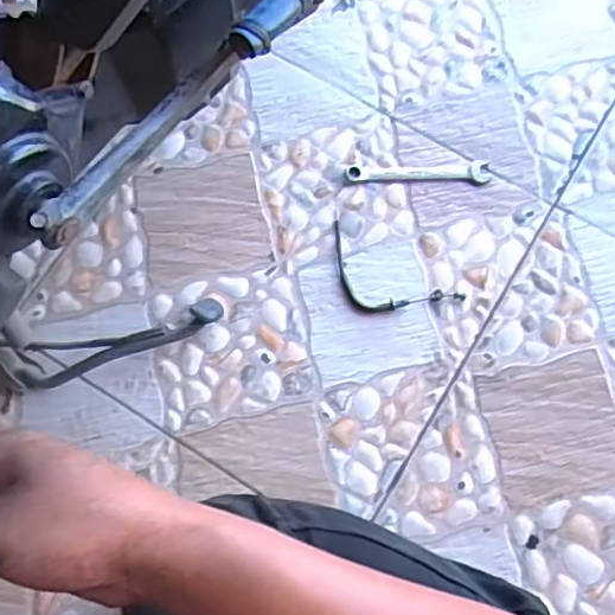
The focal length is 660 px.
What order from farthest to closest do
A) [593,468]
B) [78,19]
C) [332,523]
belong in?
1. [593,468]
2. [332,523]
3. [78,19]

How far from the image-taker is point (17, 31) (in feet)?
0.914

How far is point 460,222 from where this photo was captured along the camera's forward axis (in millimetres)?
683

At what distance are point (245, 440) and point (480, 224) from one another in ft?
1.055

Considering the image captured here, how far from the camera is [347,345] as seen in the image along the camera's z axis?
0.650 m

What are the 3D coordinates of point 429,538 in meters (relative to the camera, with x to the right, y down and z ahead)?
(0.111, 0.211, 0.600)

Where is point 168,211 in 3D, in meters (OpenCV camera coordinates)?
(-0.143, -0.099, 0.693)

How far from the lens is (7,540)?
0.929 feet

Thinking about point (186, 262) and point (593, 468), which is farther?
point (186, 262)

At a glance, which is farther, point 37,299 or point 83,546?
point 37,299

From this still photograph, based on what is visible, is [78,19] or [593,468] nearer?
[78,19]

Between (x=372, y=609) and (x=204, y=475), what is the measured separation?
34.6 cm

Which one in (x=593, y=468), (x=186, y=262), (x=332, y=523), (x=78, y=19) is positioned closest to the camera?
(x=78, y=19)

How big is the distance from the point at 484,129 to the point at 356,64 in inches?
6.22

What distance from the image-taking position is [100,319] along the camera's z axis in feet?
2.175

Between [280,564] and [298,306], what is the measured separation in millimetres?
382

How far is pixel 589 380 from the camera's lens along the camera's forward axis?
0.642m

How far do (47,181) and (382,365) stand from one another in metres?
0.371

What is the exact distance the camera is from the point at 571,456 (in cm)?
61.8

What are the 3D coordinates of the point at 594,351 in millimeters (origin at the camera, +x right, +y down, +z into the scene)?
(284, 43, 653)

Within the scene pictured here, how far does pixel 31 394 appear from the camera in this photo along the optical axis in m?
0.644

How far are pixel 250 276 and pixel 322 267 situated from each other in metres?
0.073

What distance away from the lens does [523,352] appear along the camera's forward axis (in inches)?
25.41
